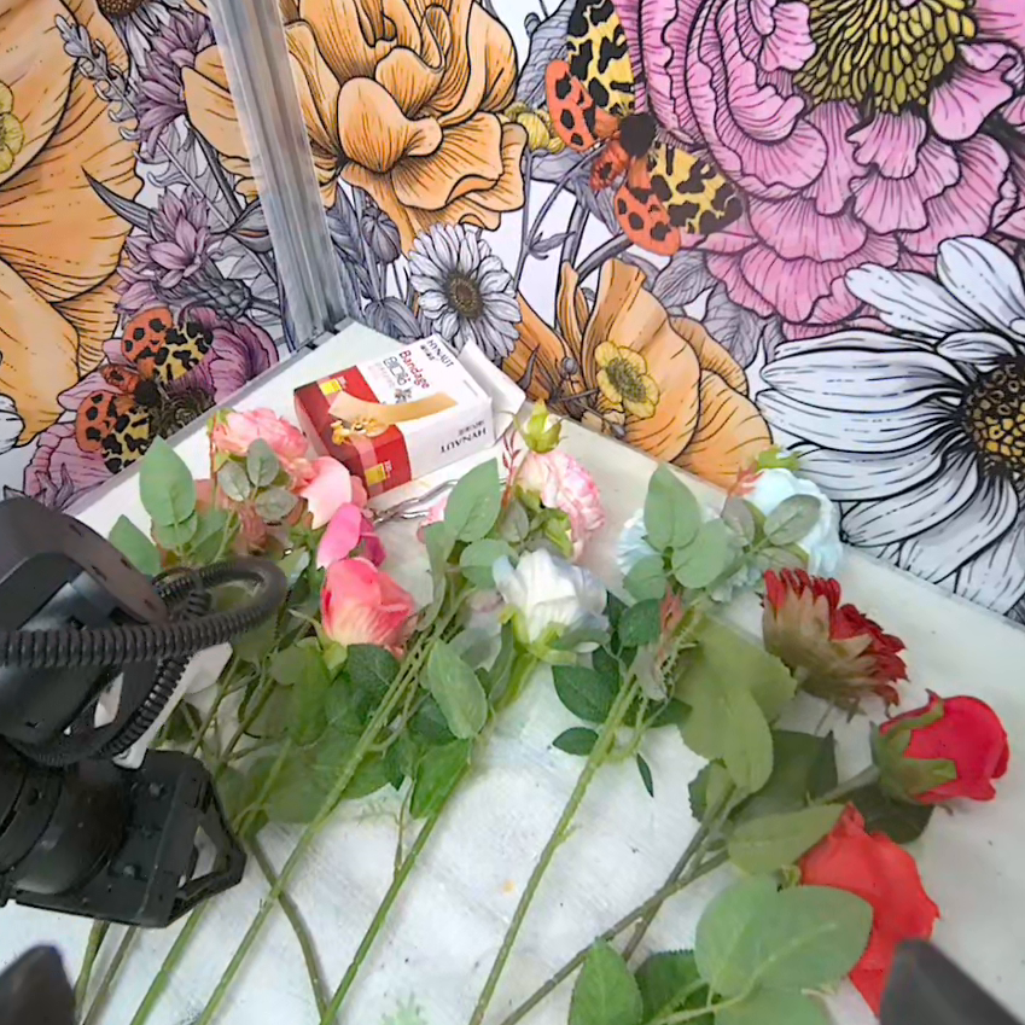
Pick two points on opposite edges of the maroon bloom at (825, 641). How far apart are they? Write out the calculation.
True span ≈ 5.0 cm
Edge pixels: (796, 673), (857, 608)
Apparent span = √((857 - 796)² + (673 - 608)²) = 89 px
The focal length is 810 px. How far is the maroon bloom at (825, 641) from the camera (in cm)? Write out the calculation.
Distance = focal length · true span / apparent span = 810 · 5.0 / 89 = 45.5 cm
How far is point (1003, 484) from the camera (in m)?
0.480
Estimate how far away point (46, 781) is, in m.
0.307
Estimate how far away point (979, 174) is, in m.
0.401
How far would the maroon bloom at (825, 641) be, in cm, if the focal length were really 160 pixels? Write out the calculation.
Distance = focal length · true span / apparent span = 160 · 5.0 / 89 = 9.0 cm
